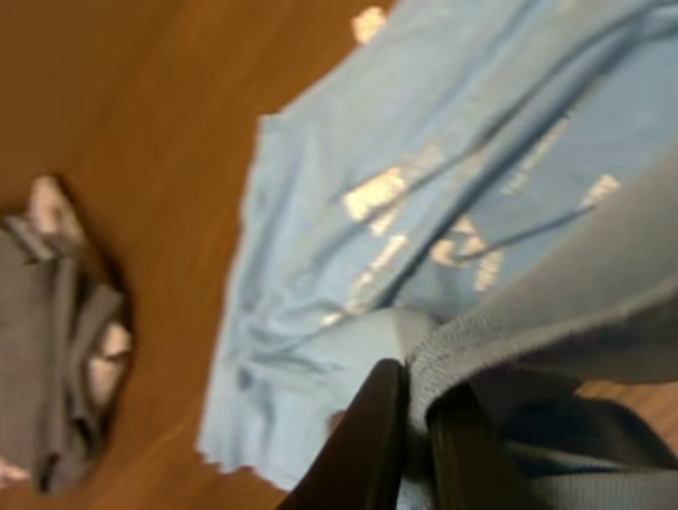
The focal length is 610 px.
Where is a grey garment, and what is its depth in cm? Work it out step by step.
Location: (34, 310)
Edges: (22, 467), (43, 241)
Size in the image = √((43 − 22)² + (467 − 241)²) = 227 px
True size ≈ 25.0 cm
Distance from the camera = focal length × true size ÷ size in the image = 610 × 25.0 ÷ 227 = 67.2 cm
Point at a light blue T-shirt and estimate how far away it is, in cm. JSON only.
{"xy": [596, 12], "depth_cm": 37.0}
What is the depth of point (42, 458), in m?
0.663
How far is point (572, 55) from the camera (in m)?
0.381
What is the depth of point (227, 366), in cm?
56.8
